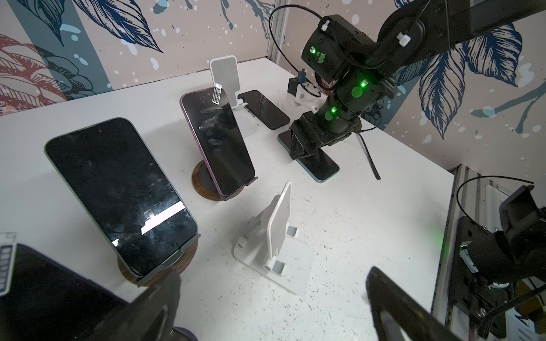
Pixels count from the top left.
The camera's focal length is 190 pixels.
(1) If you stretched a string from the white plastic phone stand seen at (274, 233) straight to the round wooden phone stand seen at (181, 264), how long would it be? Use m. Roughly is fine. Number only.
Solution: 0.13
